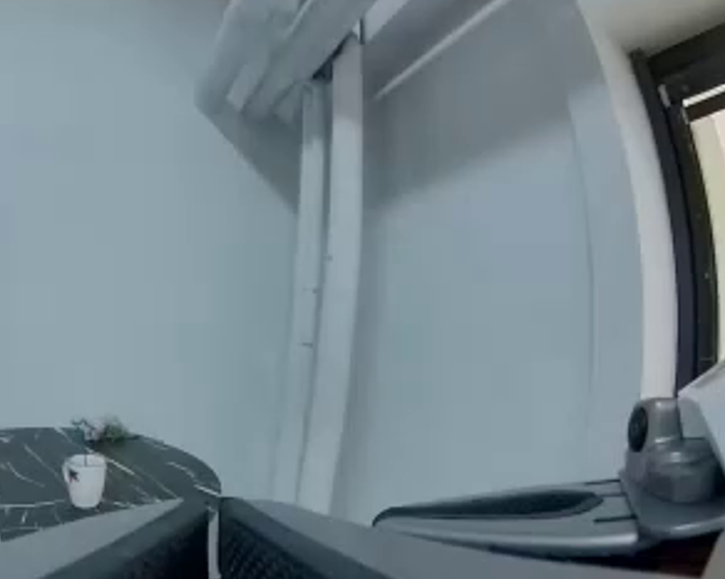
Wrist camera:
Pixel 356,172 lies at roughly 1.17 m from the camera.
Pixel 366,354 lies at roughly 1.42 m from the camera.
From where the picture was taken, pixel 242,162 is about 1.54 m away.
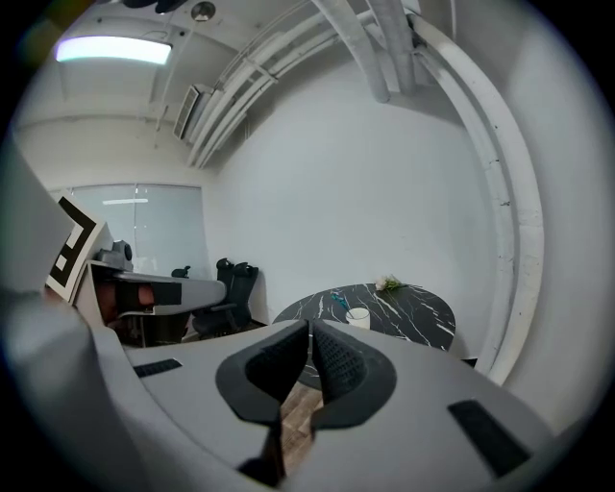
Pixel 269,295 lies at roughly 1.73 m from the camera.
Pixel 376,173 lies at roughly 0.92 m from the camera.
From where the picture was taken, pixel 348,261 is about 1.12 m away.
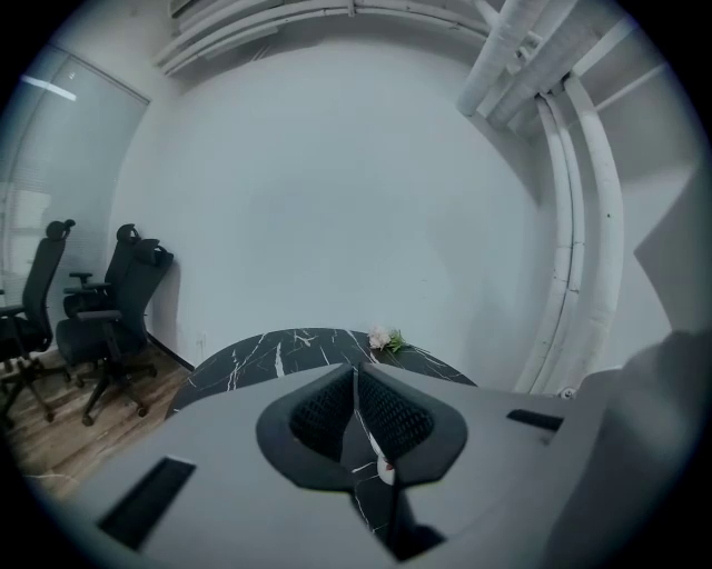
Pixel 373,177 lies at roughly 0.70 m from the camera.
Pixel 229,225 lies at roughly 0.76 m from the camera.
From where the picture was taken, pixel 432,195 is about 0.70 m away.
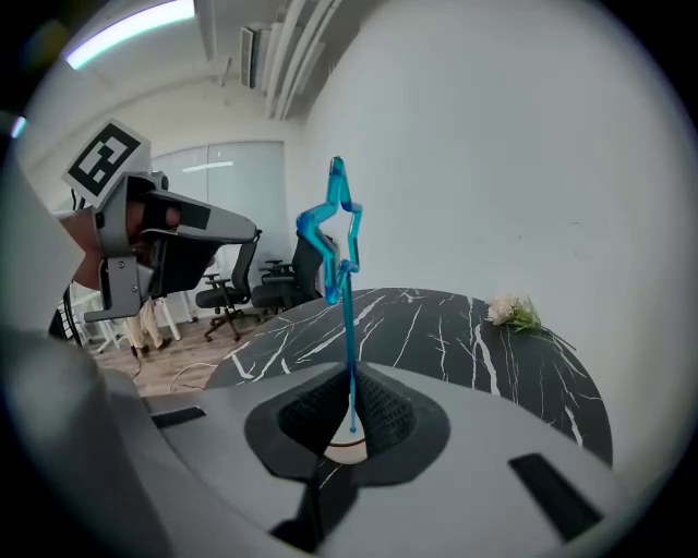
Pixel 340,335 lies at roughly 0.41 m from the camera.
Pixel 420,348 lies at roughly 0.34 m from the camera.
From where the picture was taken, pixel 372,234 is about 1.02 m away.
